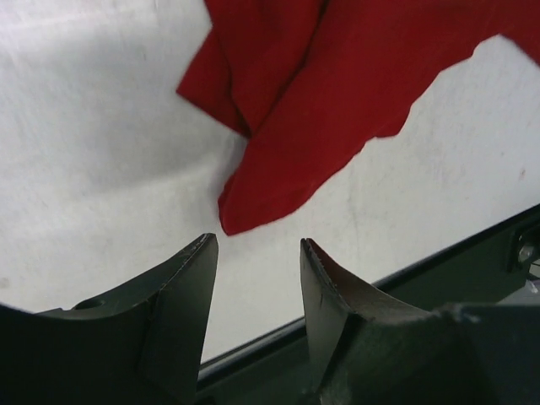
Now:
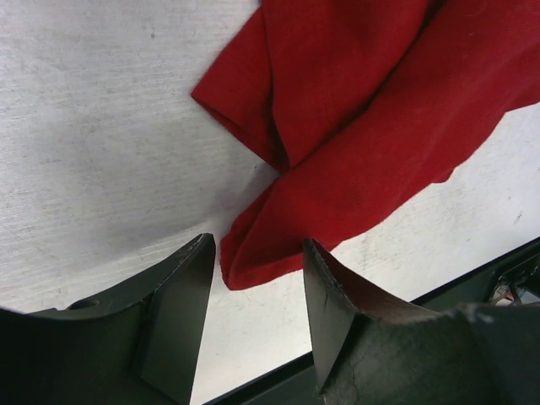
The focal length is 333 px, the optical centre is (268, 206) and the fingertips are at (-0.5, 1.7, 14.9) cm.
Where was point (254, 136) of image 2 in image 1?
[226, 115]
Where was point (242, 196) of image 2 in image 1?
[227, 161]
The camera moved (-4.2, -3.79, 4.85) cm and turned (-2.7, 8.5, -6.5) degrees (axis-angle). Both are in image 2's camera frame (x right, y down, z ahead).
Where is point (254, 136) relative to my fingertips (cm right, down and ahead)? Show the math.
Same point in image 1: (226, 115)
Lens distortion: small
With the camera's turn undone = (226, 115) rotated by (2.7, -8.5, 6.5) degrees = (186, 88)
Disparity in x = 186 - 254 = -68 px
Pixels from centre = 186 - 268 = -82 px
Depth = (focal length · move right - pixels from centre · move ahead) / disparity = (333 · (-4.2) - (-82) · 4.85) / (-68) = (-1398.6 - (-397.7)) / (-68) = -1000.9 / (-68) = 14.7 cm
Right of the camera = (x - centre x) · depth / focal length = (254 - 268) · 14.7 / 333 = -0.6 cm
Down from the camera = (y - centre y) · depth / focal length = (136 - 206) · 14.7 / 333 = -3.1 cm
Offset = (right, down, depth) - fingertips = (-0.6, -3.1, 14.7) - (-0.5, 1.7, 14.9) = (-0.1, -4.8, -0.2) cm
Between the fingers? no
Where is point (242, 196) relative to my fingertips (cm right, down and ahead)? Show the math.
Same point in image 1: (227, 161)
Lens distortion: small
With the camera's turn undone = (227, 161) rotated by (2.7, -8.5, 6.5) degrees = (182, 136)
Disparity in x = 182 - 242 = -60 px
Pixels from centre = 182 - 268 = -86 px
Depth = (focal length · move right - pixels from centre · move ahead) / disparity = (333 · (-4.2) - (-86) · 4.85) / (-60) = (-1398.6 - (-417.1)) / (-60) = -981.5 / (-60) = 16.4 cm
Right of the camera = (x - centre x) · depth / focal length = (242 - 268) · 16.4 / 333 = -1.3 cm
Down from the camera = (y - centre y) · depth / focal length = (196 - 206) · 16.4 / 333 = -0.5 cm
Offset = (right, down, depth) - fingertips = (-1.3, -0.5, 16.4) - (-0.5, 1.7, 14.9) = (-0.8, -2.2, 1.5) cm
Between the fingers? no
